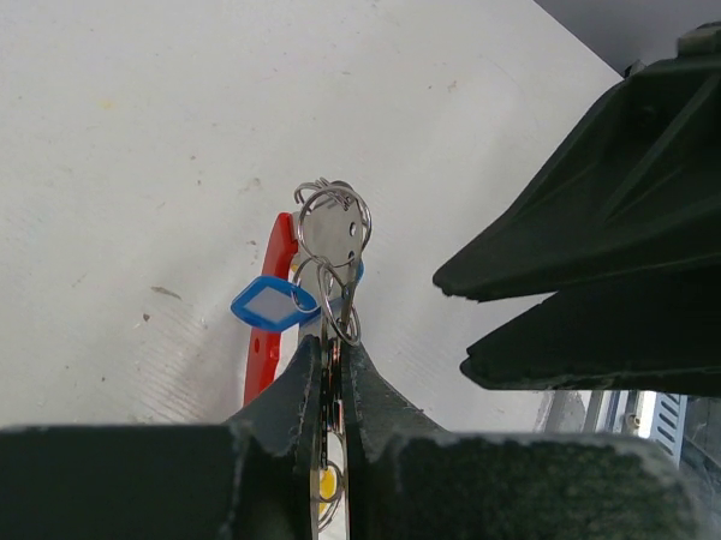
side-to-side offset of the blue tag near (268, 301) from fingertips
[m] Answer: It's 0.024 m left.
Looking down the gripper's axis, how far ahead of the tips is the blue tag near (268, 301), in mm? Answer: Estimated 17 mm.
